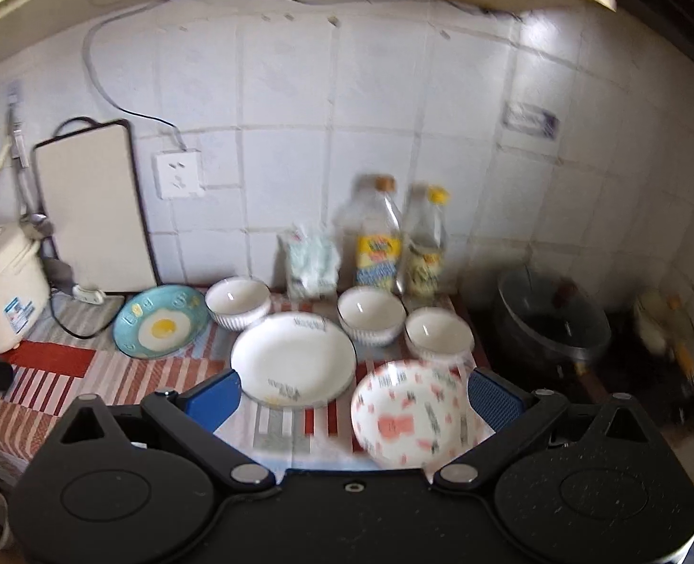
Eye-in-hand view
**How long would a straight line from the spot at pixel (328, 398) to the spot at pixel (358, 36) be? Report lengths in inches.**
As the crow flies, the spot at pixel (328, 398) to the spot at pixel (358, 36) is 22.3 inches.

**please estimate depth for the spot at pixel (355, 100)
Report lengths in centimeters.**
From the viewpoint of this photo, the spot at pixel (355, 100) is 52.5 centimeters away.

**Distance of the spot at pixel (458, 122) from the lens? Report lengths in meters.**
From the lens, the spot at pixel (458, 122) is about 0.549 meters away.

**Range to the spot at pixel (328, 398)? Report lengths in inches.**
The estimated depth of the spot at pixel (328, 398) from the camera is 20.3 inches.

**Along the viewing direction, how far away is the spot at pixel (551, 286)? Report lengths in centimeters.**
Looking through the camera, the spot at pixel (551, 286) is about 65.4 centimeters away.

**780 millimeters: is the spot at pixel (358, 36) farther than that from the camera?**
No

